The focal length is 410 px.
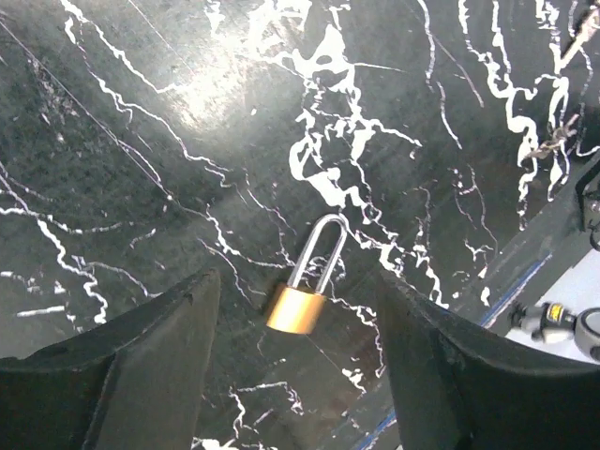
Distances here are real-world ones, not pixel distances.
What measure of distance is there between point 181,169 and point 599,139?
37.3cm

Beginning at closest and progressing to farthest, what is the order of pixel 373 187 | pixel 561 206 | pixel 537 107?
pixel 373 187, pixel 537 107, pixel 561 206

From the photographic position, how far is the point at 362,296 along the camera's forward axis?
28.0 centimetres

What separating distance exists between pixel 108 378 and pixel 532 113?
323 millimetres

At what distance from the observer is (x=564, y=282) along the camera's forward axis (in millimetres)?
451

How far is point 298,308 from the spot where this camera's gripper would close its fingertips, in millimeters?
99

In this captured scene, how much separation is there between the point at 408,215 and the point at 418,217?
1.1 centimetres

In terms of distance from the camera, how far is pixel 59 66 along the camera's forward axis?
14.4 centimetres

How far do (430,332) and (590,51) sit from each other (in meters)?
0.324

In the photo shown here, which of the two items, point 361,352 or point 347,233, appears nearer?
point 347,233

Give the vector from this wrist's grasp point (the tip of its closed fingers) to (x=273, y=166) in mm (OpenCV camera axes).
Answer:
(-11, -48, 55)

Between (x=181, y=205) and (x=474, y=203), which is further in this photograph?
(x=474, y=203)

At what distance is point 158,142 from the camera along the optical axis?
17.1 cm

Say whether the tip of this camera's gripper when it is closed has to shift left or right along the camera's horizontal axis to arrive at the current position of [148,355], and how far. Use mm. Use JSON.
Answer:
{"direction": "left", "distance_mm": 28}

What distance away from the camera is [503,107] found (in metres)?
0.275

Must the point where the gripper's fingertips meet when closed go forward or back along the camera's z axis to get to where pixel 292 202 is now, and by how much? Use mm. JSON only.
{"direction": "forward", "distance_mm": 69}

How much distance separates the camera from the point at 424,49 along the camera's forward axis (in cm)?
22.1

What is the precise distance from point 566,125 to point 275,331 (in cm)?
28.2

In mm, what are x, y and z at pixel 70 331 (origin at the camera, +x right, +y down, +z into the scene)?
(-105, 49, 185)

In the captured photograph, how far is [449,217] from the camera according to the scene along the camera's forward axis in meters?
0.293

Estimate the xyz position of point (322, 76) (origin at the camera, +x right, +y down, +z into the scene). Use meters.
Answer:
(0.011, -0.072, 0.197)

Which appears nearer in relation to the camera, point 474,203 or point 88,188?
point 88,188

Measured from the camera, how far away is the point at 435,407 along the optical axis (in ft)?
0.261

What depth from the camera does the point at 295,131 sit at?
202 mm

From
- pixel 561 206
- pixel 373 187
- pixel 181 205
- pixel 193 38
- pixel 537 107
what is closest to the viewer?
pixel 193 38

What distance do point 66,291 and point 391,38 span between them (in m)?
0.197

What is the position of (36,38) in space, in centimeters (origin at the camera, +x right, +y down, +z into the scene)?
(-9.0, -6.3, 13.7)
